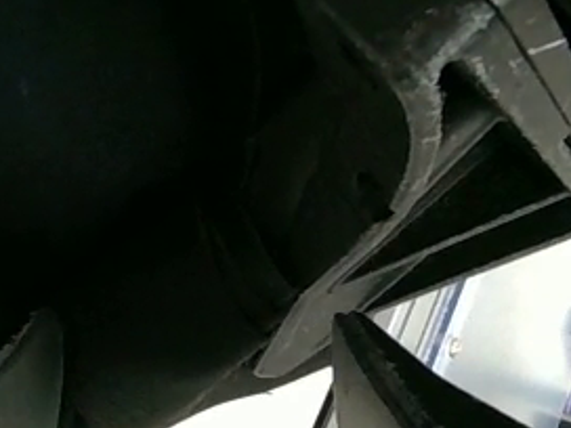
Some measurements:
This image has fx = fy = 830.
### Is point (435, 3) out past 180 millimetres from the camera?
no

### Is point (103, 24) out past 200 millimetres from the camera?
no

### Is point (374, 173) out past 200 millimetres from the camera?
no

### Is point (305, 328) out past 210 millimetres from the camera?
no

### Is point (391, 215) out past 200 millimetres from the camera?
no

### Is point (412, 3) out past 50 millimetres from the camera?
yes

### Find the distance between point (391, 215) and point (412, 3). Use mm.
40

